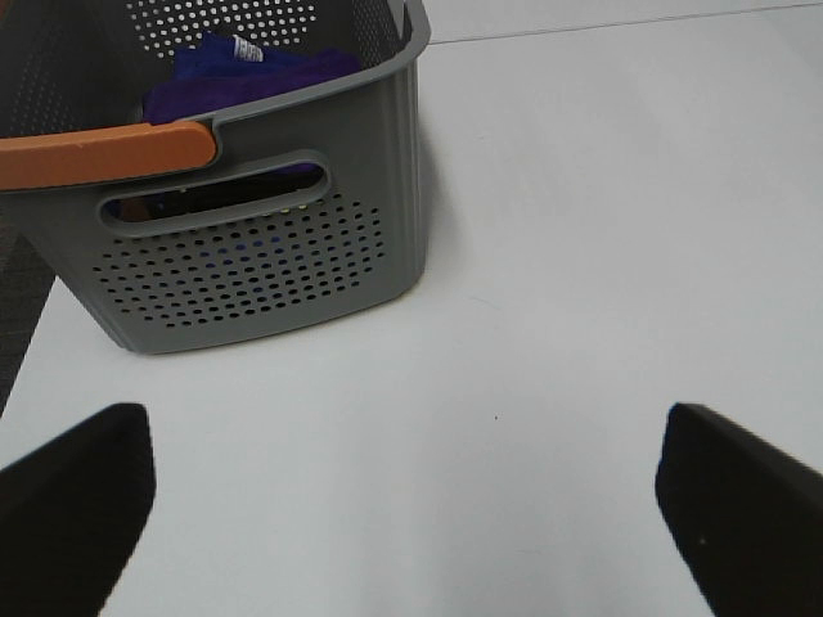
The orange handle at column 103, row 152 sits 0.235 m from the gripper's fingertips.
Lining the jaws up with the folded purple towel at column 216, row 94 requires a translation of 0.146 m to the left and 0.031 m up.
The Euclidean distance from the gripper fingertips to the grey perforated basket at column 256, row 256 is 0.273 m.
